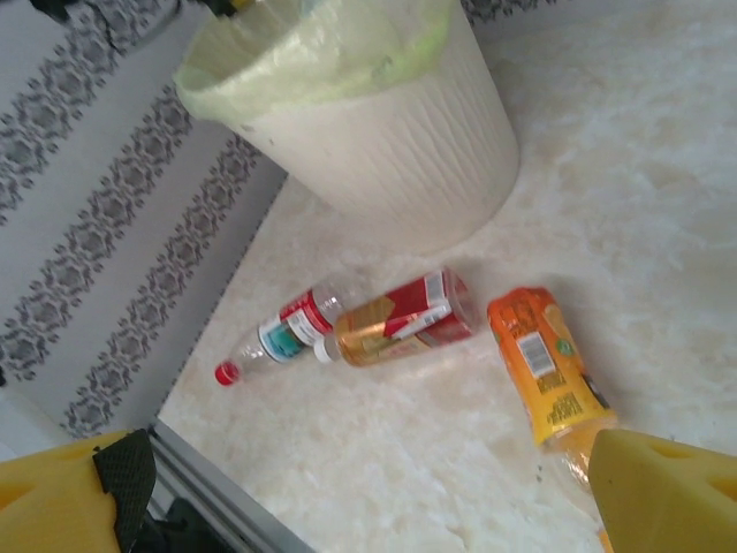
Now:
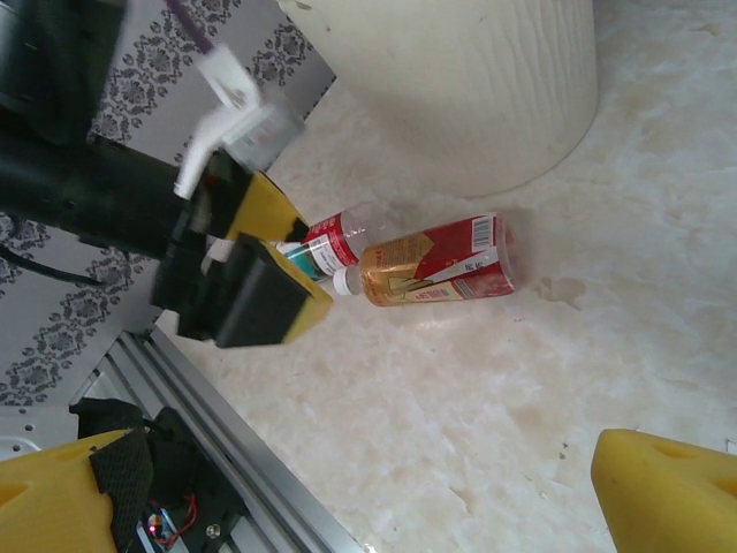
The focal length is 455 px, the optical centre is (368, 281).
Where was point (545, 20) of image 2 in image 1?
[448, 106]
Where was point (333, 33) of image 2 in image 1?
[275, 145]
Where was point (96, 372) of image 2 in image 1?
hidden
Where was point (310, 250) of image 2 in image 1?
[289, 326]
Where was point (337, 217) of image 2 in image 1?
[310, 292]
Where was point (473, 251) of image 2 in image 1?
[429, 306]
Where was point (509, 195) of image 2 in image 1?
[458, 247]
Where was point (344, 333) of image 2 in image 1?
[333, 397]
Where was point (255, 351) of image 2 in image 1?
[254, 429]
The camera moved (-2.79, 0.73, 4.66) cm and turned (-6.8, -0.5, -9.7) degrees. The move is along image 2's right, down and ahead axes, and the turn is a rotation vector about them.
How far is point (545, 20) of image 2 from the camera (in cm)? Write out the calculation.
Match in image 1: (448, 106)
Lens distortion: small
With the camera's turn undone = (448, 106) rotated by (6.8, 0.5, 9.7) degrees = (491, 58)
Disparity in x = 491 - 545 = -54 px
Pixels from centre = 491 - 368 = 123 px
Depth = (focal length · move right - pixels from centre · move ahead) / disparity = (455 · (-2.79) - 123 · 4.66) / (-54) = (-1269.45 - 573.18) / (-54) = -1842.63 / (-54) = 34.1 cm
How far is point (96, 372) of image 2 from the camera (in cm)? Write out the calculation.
Match in image 1: hidden, so can't triangulate
Depth ≈ 71.3 cm
